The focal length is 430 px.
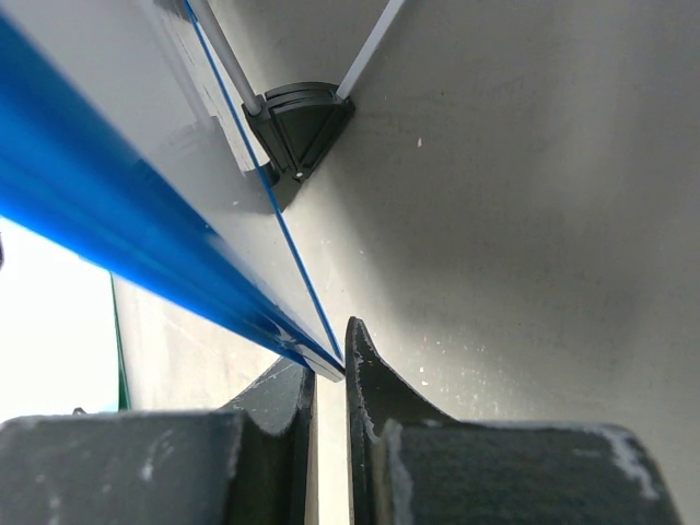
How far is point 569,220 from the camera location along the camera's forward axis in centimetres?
11.2

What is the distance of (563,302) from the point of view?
0.12 m

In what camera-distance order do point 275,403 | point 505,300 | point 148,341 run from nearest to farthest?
point 275,403 → point 505,300 → point 148,341

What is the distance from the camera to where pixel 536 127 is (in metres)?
0.12

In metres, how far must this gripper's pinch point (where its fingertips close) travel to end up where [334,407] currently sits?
0.07

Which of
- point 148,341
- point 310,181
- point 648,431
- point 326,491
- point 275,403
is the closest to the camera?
point 275,403

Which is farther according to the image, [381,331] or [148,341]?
[148,341]

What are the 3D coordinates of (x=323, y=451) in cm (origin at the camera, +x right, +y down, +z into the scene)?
(-1.4, 9.6, 22.1)

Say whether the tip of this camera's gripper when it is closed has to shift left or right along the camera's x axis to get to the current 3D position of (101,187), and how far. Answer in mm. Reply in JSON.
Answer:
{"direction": "left", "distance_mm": 25}

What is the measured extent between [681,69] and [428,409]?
0.09 meters

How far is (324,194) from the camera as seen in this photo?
18.8 centimetres

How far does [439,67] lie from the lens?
0.13m

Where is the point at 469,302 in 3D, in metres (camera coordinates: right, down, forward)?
(0.039, 0.012, 0.139)

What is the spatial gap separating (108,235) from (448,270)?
0.11 m

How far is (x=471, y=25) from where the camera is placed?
0.12 metres

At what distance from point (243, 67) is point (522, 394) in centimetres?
20.2

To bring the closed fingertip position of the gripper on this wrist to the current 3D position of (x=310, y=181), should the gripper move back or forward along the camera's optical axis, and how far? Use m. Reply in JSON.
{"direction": "forward", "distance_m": 0.045}

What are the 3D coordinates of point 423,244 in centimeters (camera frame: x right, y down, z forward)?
(2.6, -0.8, 15.0)

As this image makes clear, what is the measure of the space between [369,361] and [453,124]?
78mm

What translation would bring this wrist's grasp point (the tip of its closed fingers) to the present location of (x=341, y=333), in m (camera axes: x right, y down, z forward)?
(0.000, 0.010, 0.045)

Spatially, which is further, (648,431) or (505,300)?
(505,300)

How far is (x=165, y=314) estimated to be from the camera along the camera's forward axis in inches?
15.45

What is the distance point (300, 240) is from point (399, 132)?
78mm

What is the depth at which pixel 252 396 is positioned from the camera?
0.278 feet

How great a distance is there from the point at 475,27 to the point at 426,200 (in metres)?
0.05

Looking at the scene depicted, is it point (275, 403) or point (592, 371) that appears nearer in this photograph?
point (275, 403)

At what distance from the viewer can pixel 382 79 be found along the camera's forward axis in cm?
15.3
